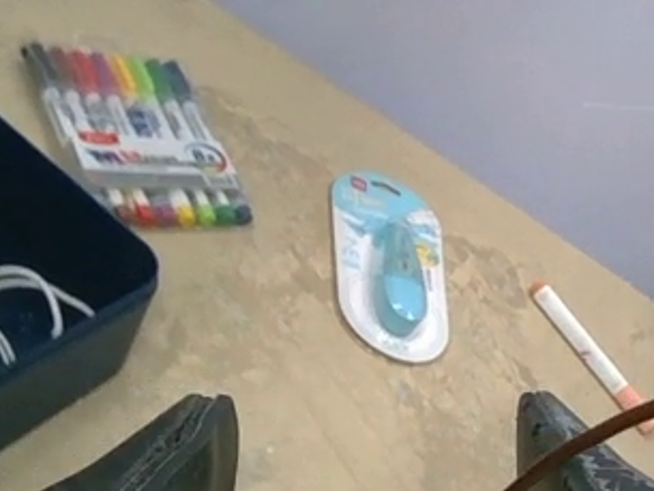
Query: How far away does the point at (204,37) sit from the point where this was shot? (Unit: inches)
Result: Approximately 26.7 in.
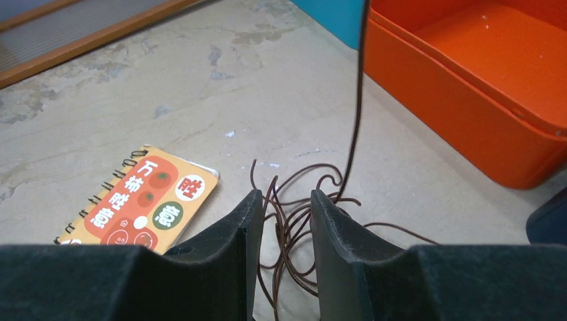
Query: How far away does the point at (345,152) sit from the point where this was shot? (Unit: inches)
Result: Approximately 9.0 in.
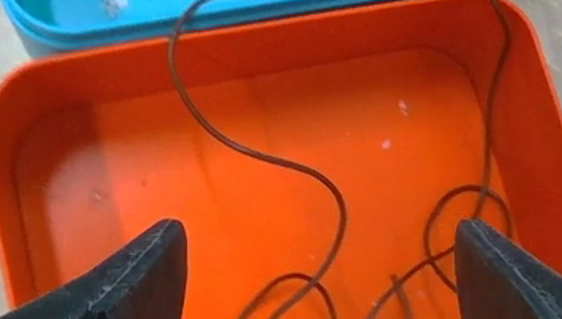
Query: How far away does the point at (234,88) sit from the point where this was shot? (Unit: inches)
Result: Approximately 10.8 in.
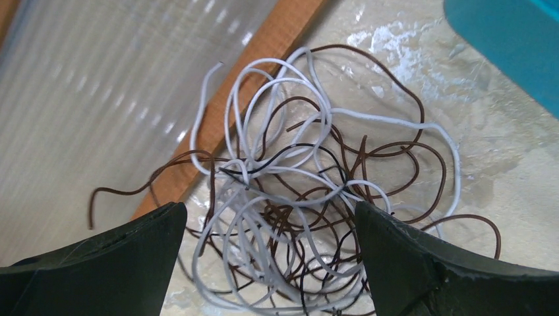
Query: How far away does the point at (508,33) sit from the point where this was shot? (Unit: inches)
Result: Approximately 5.0 in.
